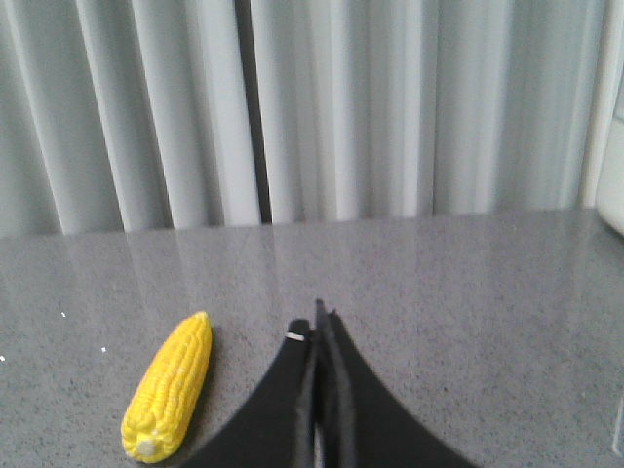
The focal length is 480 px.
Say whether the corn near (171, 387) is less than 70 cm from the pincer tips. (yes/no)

Yes

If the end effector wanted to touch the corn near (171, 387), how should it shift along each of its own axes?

Left by 11.5 cm, down by 18.8 cm, forward by 21.7 cm

